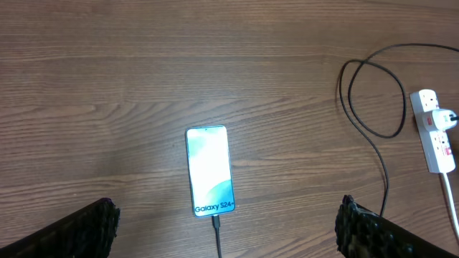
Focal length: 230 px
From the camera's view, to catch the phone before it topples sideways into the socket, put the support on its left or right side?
right

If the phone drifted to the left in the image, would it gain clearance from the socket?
yes

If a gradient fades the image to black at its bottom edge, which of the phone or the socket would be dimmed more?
the phone

